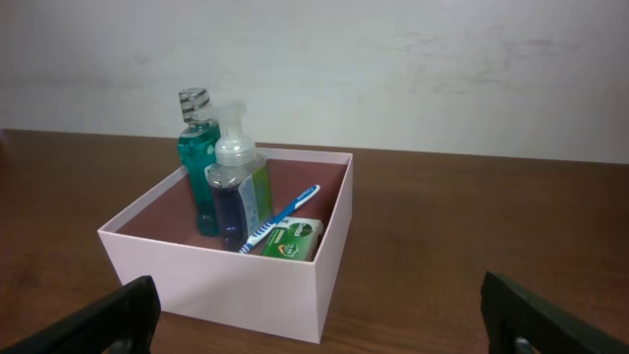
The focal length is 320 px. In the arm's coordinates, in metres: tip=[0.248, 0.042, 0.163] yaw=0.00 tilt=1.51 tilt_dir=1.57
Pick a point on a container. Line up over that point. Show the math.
Container: at (226, 280)
Spot straight below the gripper: below the image
Error right in the image ≈ -0.074 m
Error up in the image ≈ 0.119 m
Image right, in the arm's axes = (cos(yaw), sin(yaw)) = (cos(0.00), sin(0.00)) = (1.000, 0.000)
Image up, in the arm's axes = (-sin(yaw), cos(yaw)) = (0.000, 1.000)
Move = error right × image right + error up × image up = -0.074 × (1.000, 0.000) + 0.119 × (0.000, 1.000) = (-0.074, 0.119) m
Target = tip + move = (0.248, 0.042) + (-0.074, 0.119) = (0.174, 0.161) m
Distance to move = √((-0.074)² + 0.119²) = 0.140 m
Lined up before moving (within 0.02 m)? 0.140 ≥ 0.02, so no
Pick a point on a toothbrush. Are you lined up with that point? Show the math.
Toothbrush: at (285, 213)
Spot straight below the gripper: below the image
Error right in the image ≈ -0.039 m
Error up in the image ≈ 0.253 m
Image right, in the arm's axes = (cos(yaw), sin(yaw)) = (cos(0.00), sin(0.00)) = (1.000, 0.000)
Image up, in the arm's axes = (-sin(yaw), cos(yaw)) = (0.000, 1.000)
Move = error right × image right + error up × image up = -0.039 × (1.000, 0.000) + 0.253 × (0.000, 1.000) = (-0.039, 0.253) m
Target = tip + move = (0.248, 0.042) + (-0.039, 0.253) = (0.209, 0.295) m
Distance to move = √((-0.039)² + 0.253²) = 0.256 m
Lined up (within 0.02 m)? 0.256 ≥ 0.02, so no
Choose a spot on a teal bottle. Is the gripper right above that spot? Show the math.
Teal bottle: at (200, 172)
Spot straight below the gripper: below the image
Error right in the image ≈ -0.132 m
Error up in the image ≈ 0.253 m
Image right, in the arm's axes = (cos(yaw), sin(yaw)) = (cos(0.00), sin(0.00)) = (1.000, 0.000)
Image up, in the arm's axes = (-sin(yaw), cos(yaw)) = (0.000, 1.000)
Move = error right × image right + error up × image up = -0.132 × (1.000, 0.000) + 0.253 × (0.000, 1.000) = (-0.132, 0.253) m
Target = tip + move = (0.248, 0.042) + (-0.132, 0.253) = (0.116, 0.295) m
Distance to move = √((-0.132)² + 0.253²) = 0.285 m
Lined up (within 0.02 m)? 0.285 ≥ 0.02, so no
